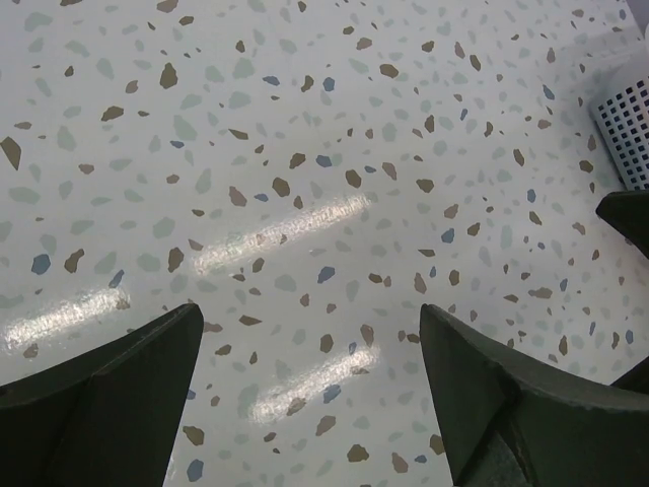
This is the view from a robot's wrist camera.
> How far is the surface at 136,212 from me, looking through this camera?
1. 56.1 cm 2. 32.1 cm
2
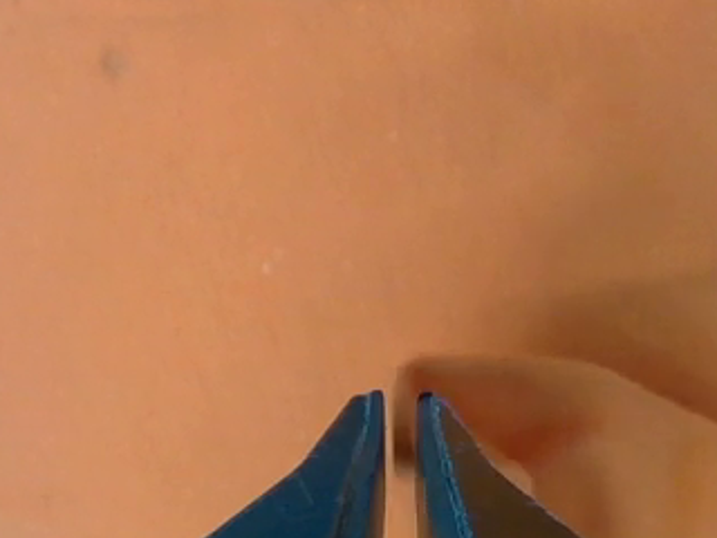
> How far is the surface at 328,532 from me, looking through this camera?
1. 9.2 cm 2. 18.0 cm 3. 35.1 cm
1
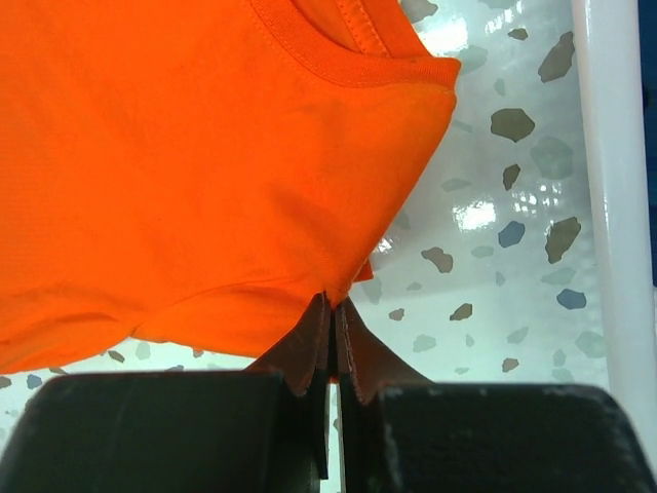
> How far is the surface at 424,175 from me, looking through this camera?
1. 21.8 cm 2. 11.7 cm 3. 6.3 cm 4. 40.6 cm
1
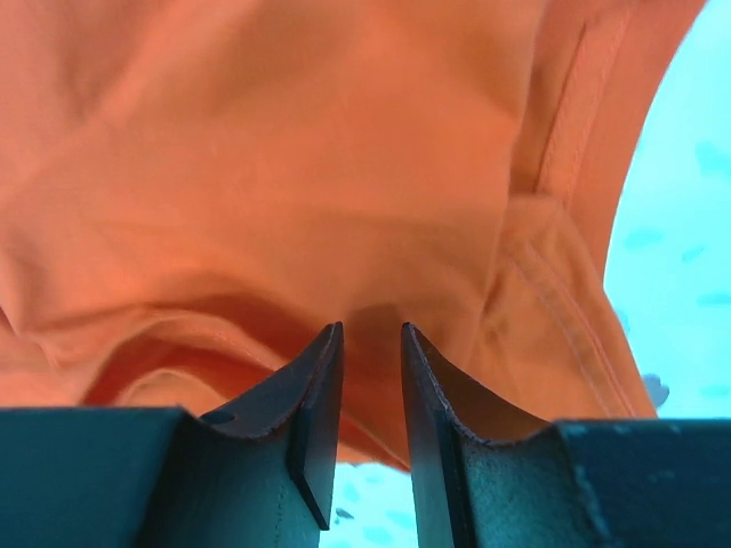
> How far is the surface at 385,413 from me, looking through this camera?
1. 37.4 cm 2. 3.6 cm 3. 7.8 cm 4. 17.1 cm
4
